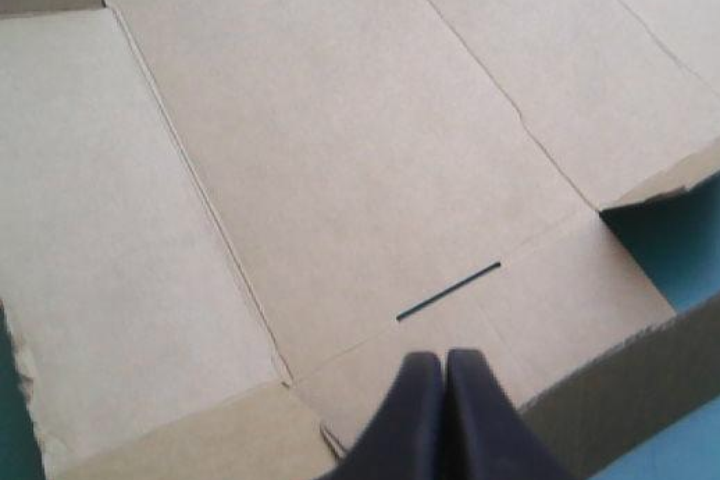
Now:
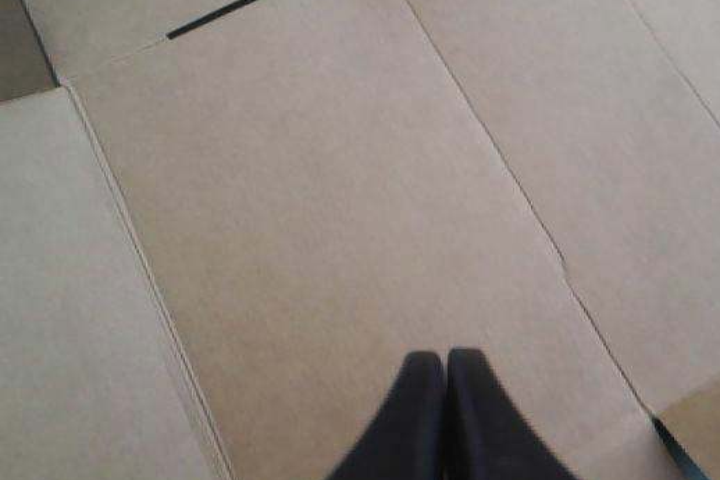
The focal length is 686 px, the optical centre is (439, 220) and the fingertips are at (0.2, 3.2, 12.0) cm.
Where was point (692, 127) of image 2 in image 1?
[616, 19]
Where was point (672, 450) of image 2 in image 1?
[616, 233]
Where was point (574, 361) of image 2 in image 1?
[532, 177]
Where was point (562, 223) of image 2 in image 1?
[517, 88]
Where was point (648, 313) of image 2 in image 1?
[590, 141]
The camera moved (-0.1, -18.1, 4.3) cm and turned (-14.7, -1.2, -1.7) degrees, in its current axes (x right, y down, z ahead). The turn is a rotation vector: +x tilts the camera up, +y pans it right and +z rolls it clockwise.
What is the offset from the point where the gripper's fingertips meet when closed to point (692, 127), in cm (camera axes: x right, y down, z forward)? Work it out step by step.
Same point in image 1: (616, 19)
Lens distortion: small
Without the rotation = (616, 19) rotated by (14.7, 1.2, 1.7) degrees = (663, -188)
Parallax in y = -188 - 127 = -315 px
Pixels from centre = -188 - 220 = -408 px
Depth = (focal length × move down - pixels from centre × move ahead) / parallax = (686 × (-18.1) - (-408) × 4.3) / (-315) = (-12416.6 - (-1754.4)) / (-315) = -10662.2 / (-315) = 33.8 cm
Right of the camera = (x - centre x) × depth / focal length = (692 - 439) × 33.8 / 686 = 12.5 cm
Down from the camera = (y - centre y) × depth / focal length = (127 - 220) × 33.8 / 686 = -4.6 cm
Offset = (right, down, depth) - fingertips = (12.5, -4.6, 33.8) - (0.2, 3.2, 12.0) = (12.3, -7.8, 21.8) cm
If I closed now, would that point be between the fingertips? no
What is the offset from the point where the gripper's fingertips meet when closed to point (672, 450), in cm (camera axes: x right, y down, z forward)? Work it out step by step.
Same point in image 1: (616, 233)
Lens distortion: small
Without the rotation = (616, 233) rotated by (14.7, 1.2, 1.7) degrees = (639, 59)
Parallax in y = 59 - 450 = -391 px
Pixels from centre = 59 - 220 = -161 px
Depth = (focal length × move down - pixels from centre × move ahead) / parallax = (686 × (-18.1) - (-161) × 4.3) / (-391) = (-12416.6 - (-692.3)) / (-391) = -11724.3 / (-391) = 30.0 cm
Right of the camera ≈ 10.0 cm
Down from the camera ≈ 9.9 cm
Offset = (right, down, depth) - fingertips = (10.0, 9.9, 30.0) - (0.2, 3.2, 12.0) = (9.8, 6.7, 18.0) cm
If I closed now, would that point be between the fingertips? no
